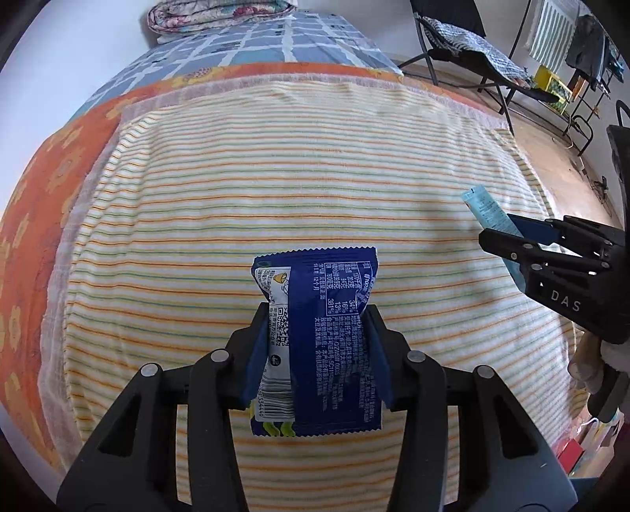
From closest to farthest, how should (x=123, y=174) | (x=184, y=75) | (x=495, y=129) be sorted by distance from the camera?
(x=123, y=174)
(x=495, y=129)
(x=184, y=75)

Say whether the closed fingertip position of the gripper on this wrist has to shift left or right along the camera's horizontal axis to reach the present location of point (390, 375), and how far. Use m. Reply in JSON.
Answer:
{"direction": "right", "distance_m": 0.024}

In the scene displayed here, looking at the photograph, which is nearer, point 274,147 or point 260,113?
point 274,147

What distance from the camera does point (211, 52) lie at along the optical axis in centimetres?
45.9

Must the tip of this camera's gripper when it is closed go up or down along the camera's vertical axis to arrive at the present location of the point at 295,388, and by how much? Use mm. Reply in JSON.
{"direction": "down", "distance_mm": 24}

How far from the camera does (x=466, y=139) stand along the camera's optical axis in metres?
0.242

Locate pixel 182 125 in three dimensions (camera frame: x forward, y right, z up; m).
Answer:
(0.211, -0.146, 0.135)

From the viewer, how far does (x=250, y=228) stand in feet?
0.526

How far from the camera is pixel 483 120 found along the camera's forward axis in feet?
0.953

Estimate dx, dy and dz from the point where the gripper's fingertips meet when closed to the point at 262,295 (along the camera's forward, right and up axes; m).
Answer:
(0.010, -0.032, 0.007)

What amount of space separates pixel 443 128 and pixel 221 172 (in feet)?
0.844

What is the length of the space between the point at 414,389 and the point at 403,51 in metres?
1.843

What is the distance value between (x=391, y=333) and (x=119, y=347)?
0.546 feet

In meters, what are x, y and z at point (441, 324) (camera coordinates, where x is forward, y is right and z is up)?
(0.140, 0.083, -0.050)

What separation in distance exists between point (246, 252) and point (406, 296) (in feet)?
0.353

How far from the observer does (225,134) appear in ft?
0.668

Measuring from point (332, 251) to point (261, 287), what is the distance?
0.039 metres

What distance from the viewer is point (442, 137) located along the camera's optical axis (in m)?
0.235

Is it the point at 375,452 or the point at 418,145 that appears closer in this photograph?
the point at 375,452

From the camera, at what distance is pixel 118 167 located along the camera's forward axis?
17.8cm

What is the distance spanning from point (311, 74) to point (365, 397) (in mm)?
357

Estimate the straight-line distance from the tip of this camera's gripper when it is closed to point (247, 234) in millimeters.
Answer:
70

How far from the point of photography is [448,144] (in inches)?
9.02

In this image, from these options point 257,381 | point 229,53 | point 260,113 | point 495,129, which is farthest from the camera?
point 229,53

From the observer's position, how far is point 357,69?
344mm

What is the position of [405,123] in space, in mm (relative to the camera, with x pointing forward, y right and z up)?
(237, 101, 142)

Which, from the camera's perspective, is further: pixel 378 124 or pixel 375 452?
pixel 378 124
